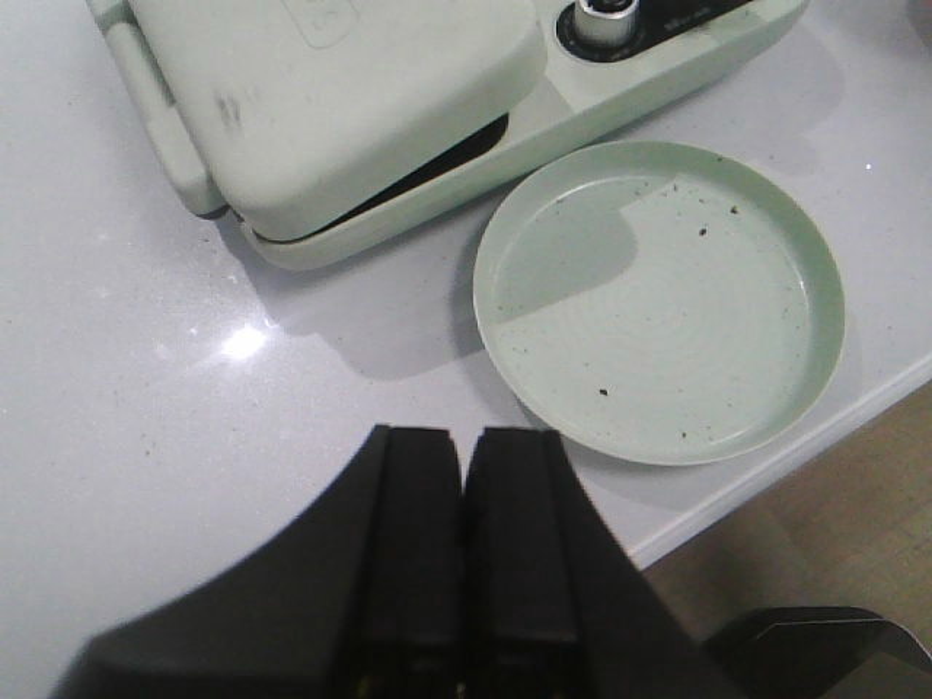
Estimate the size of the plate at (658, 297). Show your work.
True span ≈ 18.2 cm
Edge pixels: (475, 303), (843, 303)
Span in the image = 843 - 475 = 368 px
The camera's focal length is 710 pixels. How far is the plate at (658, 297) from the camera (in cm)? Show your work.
Distance = focal length × true span / span in the image = 710 × 18.2 / 368 = 35.1 cm
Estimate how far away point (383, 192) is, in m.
0.344
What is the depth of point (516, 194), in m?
0.390
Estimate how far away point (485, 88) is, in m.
0.314
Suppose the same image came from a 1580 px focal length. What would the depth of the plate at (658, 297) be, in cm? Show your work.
Distance = focal length × true span / span in the image = 1580 × 18.2 / 368 = 78.1 cm
